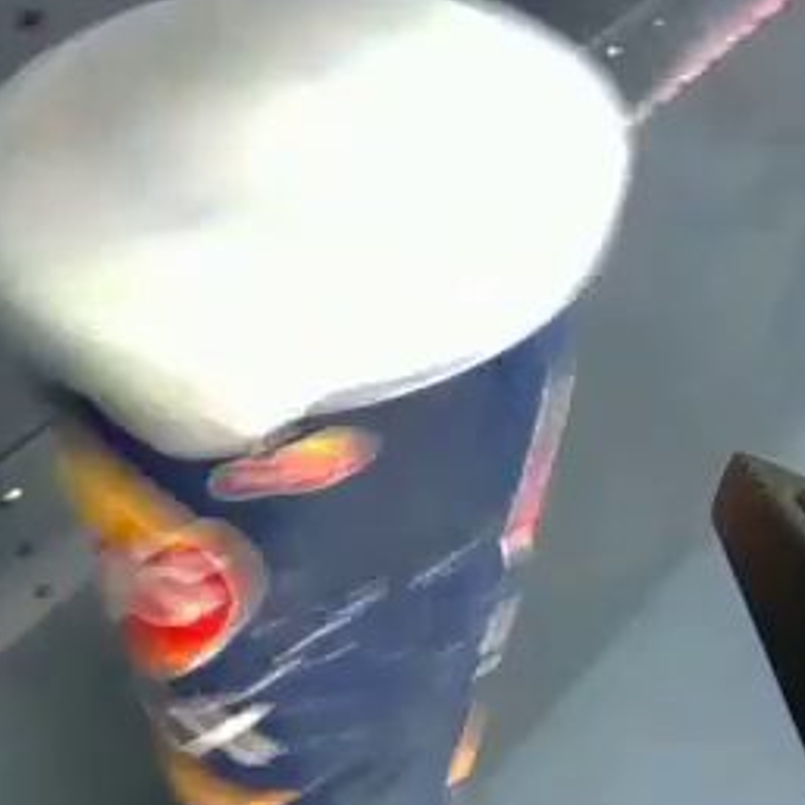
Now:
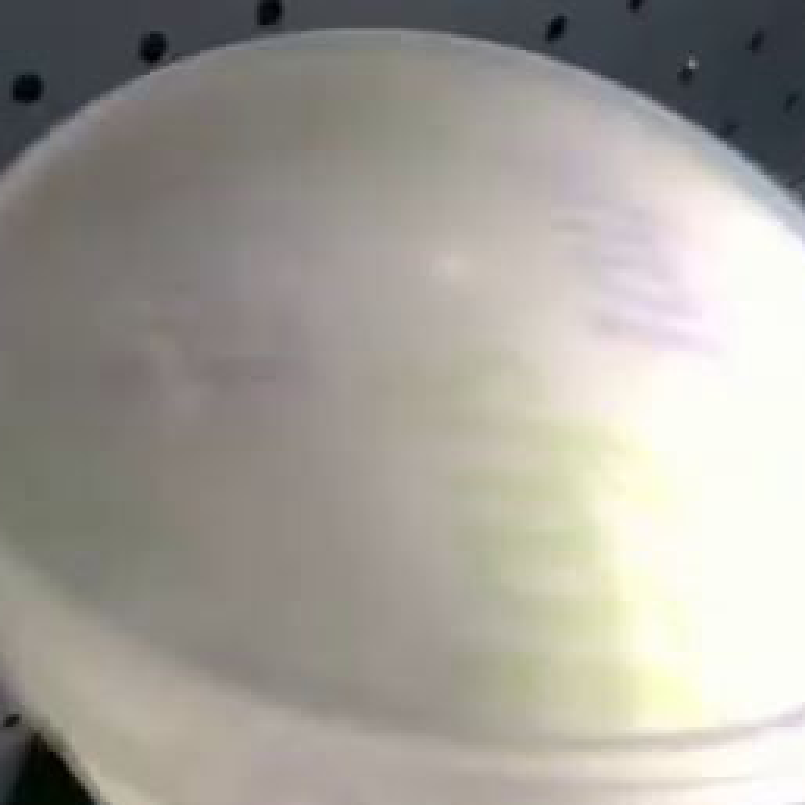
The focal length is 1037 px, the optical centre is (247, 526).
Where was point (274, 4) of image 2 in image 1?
out of view
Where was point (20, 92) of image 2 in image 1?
out of view
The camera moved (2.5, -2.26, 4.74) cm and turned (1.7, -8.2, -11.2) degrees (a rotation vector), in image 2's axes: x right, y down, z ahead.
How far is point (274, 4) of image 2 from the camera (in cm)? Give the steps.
Same point in image 1: out of view, so can't triangulate
Estimated depth ≈ 20.7 cm
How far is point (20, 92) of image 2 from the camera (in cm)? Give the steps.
Same point in image 1: out of view, so can't triangulate
Estimated depth ≈ 19.2 cm
